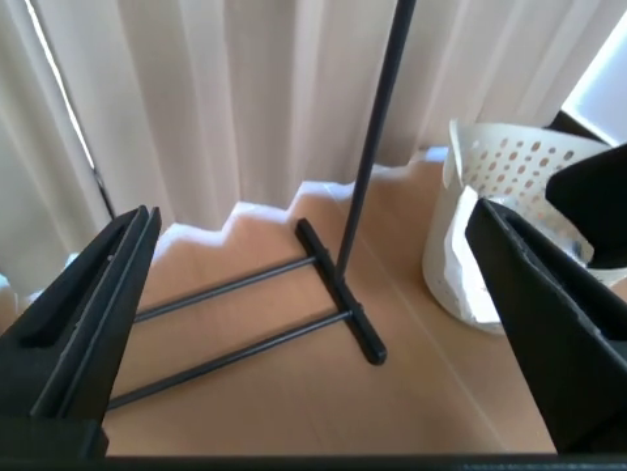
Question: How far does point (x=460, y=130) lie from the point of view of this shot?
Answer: 913 millimeters.

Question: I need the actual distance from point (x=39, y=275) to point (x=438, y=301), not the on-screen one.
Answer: 912 millimeters.

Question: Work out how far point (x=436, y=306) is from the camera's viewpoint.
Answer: 1026 millimeters.

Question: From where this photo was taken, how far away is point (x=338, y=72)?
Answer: 959 millimeters.

